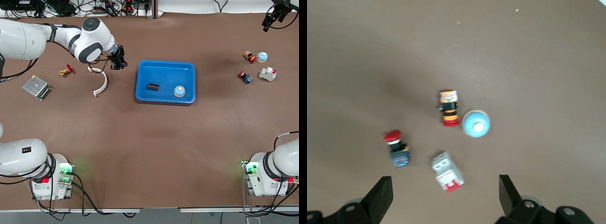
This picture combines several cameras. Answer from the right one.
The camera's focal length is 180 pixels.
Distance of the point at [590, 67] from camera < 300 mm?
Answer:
no
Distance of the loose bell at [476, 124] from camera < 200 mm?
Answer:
no
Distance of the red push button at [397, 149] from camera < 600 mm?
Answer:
yes
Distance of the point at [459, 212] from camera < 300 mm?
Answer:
no
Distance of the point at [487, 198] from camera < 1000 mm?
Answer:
yes
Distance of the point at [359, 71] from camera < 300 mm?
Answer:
no
